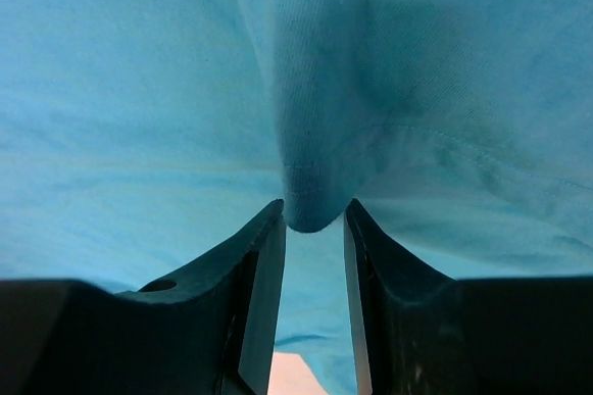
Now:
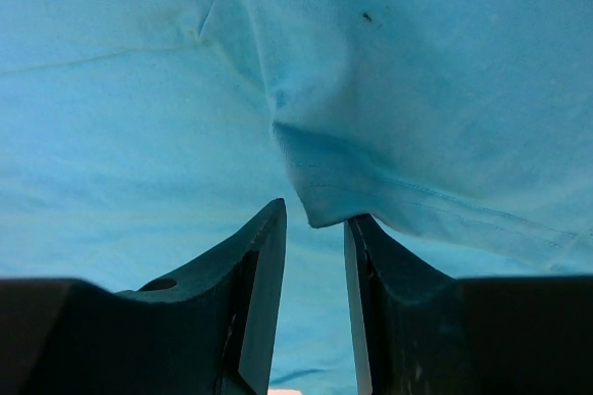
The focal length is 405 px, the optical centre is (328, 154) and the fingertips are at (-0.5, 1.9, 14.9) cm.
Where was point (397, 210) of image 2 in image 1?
[417, 171]
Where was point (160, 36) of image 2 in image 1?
out of view
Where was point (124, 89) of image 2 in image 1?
out of view
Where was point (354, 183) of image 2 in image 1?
[359, 150]
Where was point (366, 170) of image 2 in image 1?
[378, 119]
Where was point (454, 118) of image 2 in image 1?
[515, 44]
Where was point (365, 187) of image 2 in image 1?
[374, 146]
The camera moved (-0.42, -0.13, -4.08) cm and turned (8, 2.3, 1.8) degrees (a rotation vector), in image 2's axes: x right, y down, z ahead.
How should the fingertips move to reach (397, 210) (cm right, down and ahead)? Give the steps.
Same point in image 1: (417, 171)
Lens distortion: small
With the camera's turn undone = (417, 171) rotated by (-8, -2.3, -1.8) degrees = (403, 225)
Shift in y = 225 - 210 = 15 px
Pixels from centre = 225 - 154 = 71 px
Depth = (focal length × move down - pixels from centre × move ahead) / shift = (405 × (-0.13) - 71 × (-4.08)) / 15 = (-52.65 - (-289.68)) / 15 = 237.03 / 15 = 15.8 cm
Right of the camera = (x - centre x) × depth / focal length = (397 - 328) × 15.8 / 405 = 2.7 cm
Down from the camera = (y - centre y) × depth / focal length = (210 - 154) × 15.8 / 405 = 2.2 cm
From the fingertips = (right, down, depth) - fingertips = (2.7, 2.2, 15.8) - (-0.5, 1.9, 14.9) = (3.2, 0.3, 0.9) cm
Would the fingertips close on that exact spot? maybe
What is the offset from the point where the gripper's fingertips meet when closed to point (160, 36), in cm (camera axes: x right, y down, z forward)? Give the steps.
Same point in image 1: out of view, so can't triangulate
Depth by eye ≈ 15.2 cm
Right of the camera = (x - centre x) × depth / focal length = (160 - 328) × 15.2 / 405 = -6.3 cm
Down from the camera = (y - centre y) × depth / focal length = (36 - 154) × 15.2 / 405 = -4.4 cm
From the fingertips = (right, down, depth) - fingertips = (-6.3, -4.4, 15.2) - (-0.5, 1.9, 14.9) = (-5.8, -6.3, 0.3) cm
Would the fingertips close on that exact spot? no
